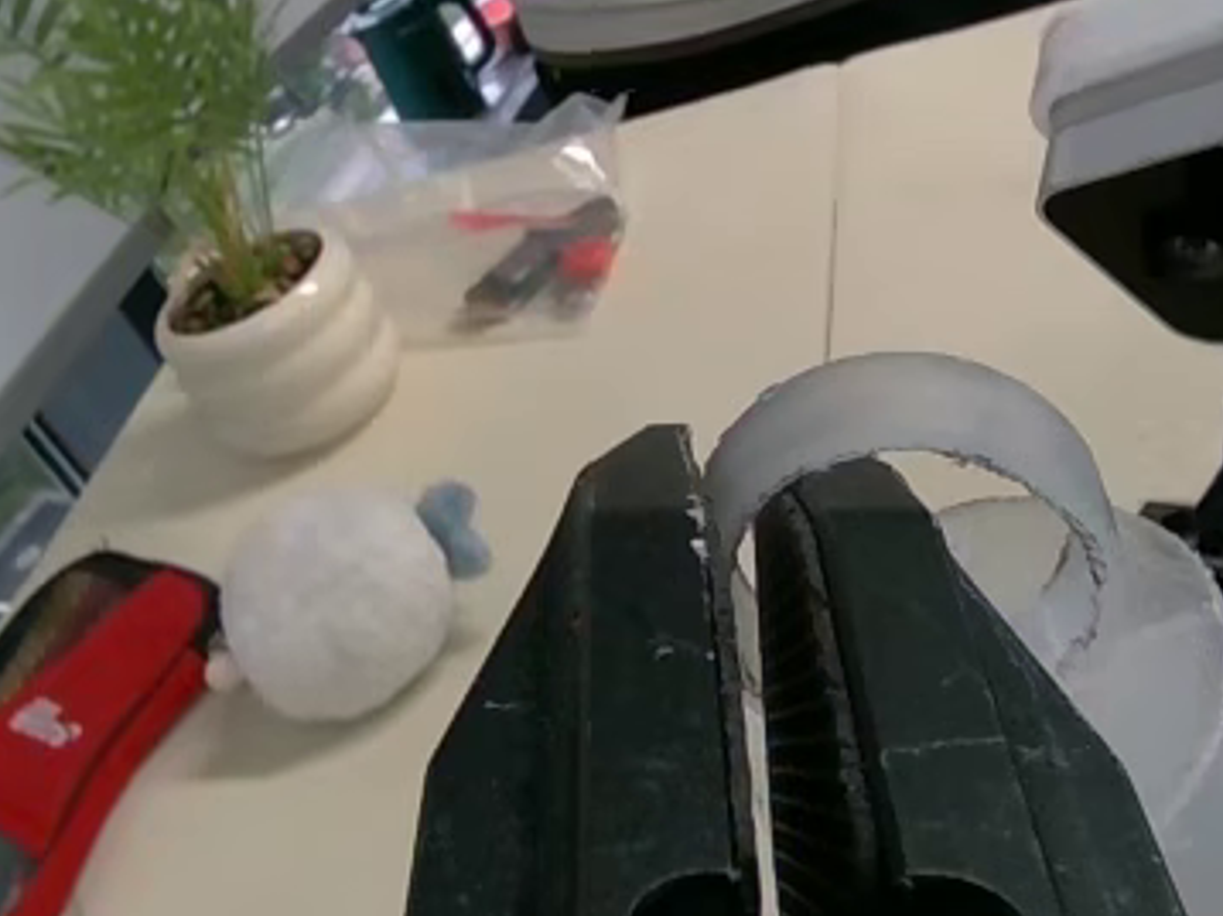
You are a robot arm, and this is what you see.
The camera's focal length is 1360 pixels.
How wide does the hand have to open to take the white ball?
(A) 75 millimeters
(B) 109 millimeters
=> A
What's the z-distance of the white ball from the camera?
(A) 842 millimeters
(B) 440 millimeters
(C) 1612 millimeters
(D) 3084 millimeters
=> B
